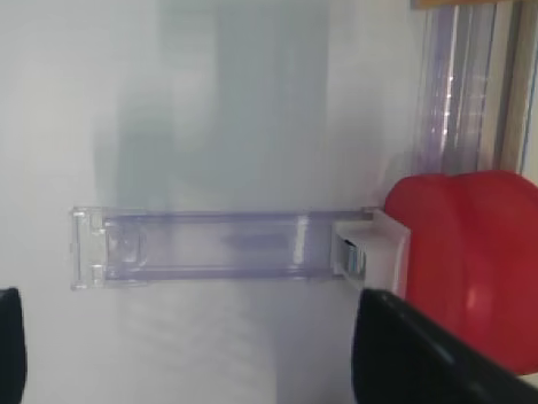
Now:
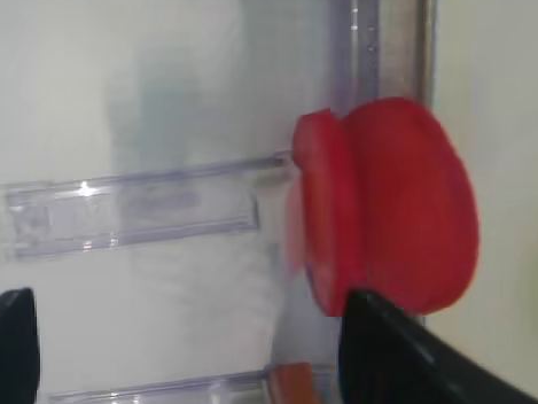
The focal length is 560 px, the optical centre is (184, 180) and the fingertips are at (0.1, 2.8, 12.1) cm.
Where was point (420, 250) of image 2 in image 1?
[537, 314]
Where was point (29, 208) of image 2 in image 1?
[123, 233]
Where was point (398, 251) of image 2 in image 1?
[516, 313]
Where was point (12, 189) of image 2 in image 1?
[109, 213]
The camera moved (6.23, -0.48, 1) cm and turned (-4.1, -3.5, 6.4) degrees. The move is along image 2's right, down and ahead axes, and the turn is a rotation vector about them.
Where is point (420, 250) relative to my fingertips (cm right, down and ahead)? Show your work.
In image 1: (537, 314)
Lens distortion: small
With the camera's turn undone = (537, 314) rotated by (4.1, 3.5, -6.4) degrees = (593, 234)
Shift in x = 593 − 420 = 173 px
Pixels from centre = 593 − 184 = 409 px
Depth = (focal length × move right − pixels from centre × move ahead) ÷ shift = (560 × 6.23 − 409 × 1) ÷ 173 = (3488.8 − 409) ÷ 173 = 3079.8 ÷ 173 = 17.8 cm
Right of the camera = (x − centre x) × depth ÷ focal length = (420 − 184) × 17.8 ÷ 560 = 7.5 cm
Down from the camera = (y − centre y) × depth ÷ focal length = (250 − 180) × 17.8 ÷ 560 = 2.2 cm
Offset = (right, down, depth) − fingertips = (7.5, 2.2, 17.8) − (0.1, 2.8, 12.1) = (7.4, -0.6, 5.7) cm
Between the fingers? no
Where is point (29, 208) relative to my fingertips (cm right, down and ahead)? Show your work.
In image 1: (123, 233)
Lens distortion: small
With the camera's turn undone = (123, 233) rotated by (4.1, 3.5, -6.4) degrees = (162, 197)
Shift in x = 162 − 29 = 133 px
Pixels from centre = 162 − 184 = -22 px
Depth = (focal length × move right − pixels from centre × move ahead) ÷ shift = (560 × 6.23 − (-22) × 1) ÷ 133 = (3488.8 − (-22)) ÷ 133 = 3510.8 ÷ 133 = 26.4 cm
Right of the camera = (x − centre x) × depth ÷ focal length = (29 − 184) × 26.4 ÷ 560 = -7.3 cm
Down from the camera = (y − centre y) × depth ÷ focal length = (208 − 180) × 26.4 ÷ 560 = 1.3 cm
Offset = (right, down, depth) − fingertips = (-7.3, 1.3, 26.4) − (0.1, 2.8, 12.1) = (-7.4, -1.5, 14.3) cm
Between the fingers? no
